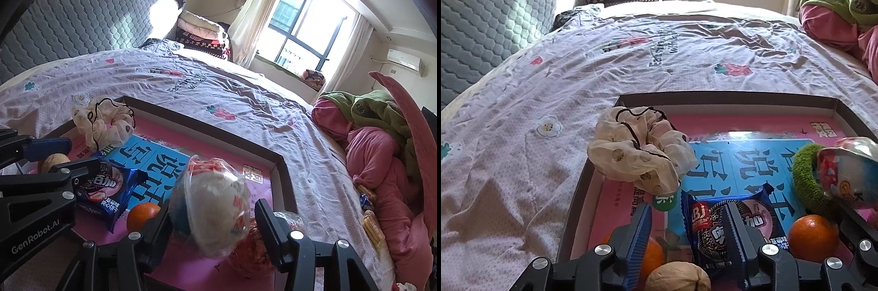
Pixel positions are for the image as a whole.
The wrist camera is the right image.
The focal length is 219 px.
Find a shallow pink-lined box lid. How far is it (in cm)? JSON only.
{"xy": [763, 110], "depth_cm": 26.4}
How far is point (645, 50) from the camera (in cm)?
42.4
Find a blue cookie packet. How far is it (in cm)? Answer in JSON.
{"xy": [708, 234], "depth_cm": 12.3}
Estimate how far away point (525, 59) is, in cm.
42.3
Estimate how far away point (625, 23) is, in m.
0.630
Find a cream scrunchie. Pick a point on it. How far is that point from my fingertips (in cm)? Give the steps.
Where the fingertips would meet: at (689, 208), depth ≈ 13.1 cm
Cream scrunchie: at (636, 153), depth ≈ 13.6 cm
Forward = object depth - fingertip depth = 13.6 - 13.1 = 0.5 cm
Right of the fingertips ≈ -3.3 cm
Down from the fingertips ≈ -3.4 cm
Total distance = sqrt(forward^2 + right^2 + down^2) = sqrt(0.5^2 + (-3.3)^2 + (-3.4)^2) = 4.8 cm
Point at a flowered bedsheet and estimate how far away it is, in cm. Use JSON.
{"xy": [587, 79], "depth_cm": 32.8}
